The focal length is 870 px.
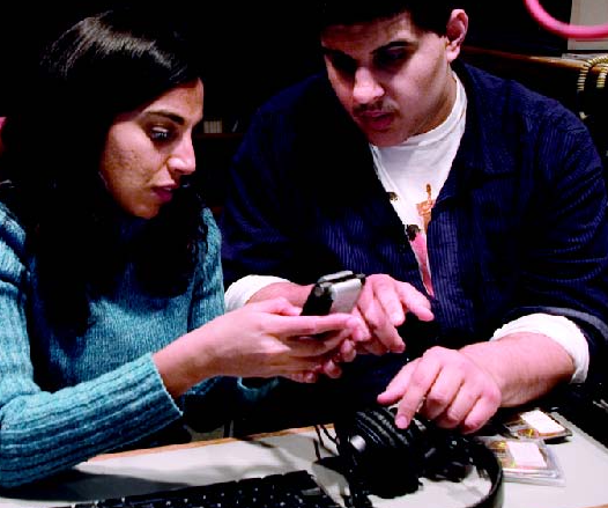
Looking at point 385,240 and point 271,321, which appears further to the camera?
point 385,240

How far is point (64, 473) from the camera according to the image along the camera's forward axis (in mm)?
1286

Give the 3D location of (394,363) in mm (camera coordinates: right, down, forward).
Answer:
(183, 222, 1770)

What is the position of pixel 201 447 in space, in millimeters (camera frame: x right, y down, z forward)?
(-163, 307, 1380)

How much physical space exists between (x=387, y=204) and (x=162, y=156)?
55cm

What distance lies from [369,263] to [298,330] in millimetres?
637

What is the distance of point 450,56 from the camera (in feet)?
5.95

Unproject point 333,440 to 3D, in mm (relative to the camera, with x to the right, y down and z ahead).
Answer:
(44, 280, 1310)

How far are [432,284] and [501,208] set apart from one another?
0.21 m

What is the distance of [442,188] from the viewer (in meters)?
1.84

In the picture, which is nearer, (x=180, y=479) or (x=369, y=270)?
(x=180, y=479)

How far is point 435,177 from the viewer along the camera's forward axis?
1.88m

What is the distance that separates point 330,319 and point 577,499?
431 millimetres

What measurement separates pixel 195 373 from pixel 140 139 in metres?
0.42

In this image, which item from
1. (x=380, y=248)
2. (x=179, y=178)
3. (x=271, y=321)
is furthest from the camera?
(x=380, y=248)

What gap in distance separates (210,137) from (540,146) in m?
2.56

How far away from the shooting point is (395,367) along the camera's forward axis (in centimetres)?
177

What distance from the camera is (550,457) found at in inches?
52.5

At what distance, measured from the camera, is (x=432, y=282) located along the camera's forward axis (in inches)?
71.7

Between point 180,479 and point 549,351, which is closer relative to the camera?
point 180,479

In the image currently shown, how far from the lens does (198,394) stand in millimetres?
1618

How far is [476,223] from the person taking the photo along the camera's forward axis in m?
1.83

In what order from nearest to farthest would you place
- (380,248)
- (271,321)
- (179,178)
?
(271,321), (179,178), (380,248)
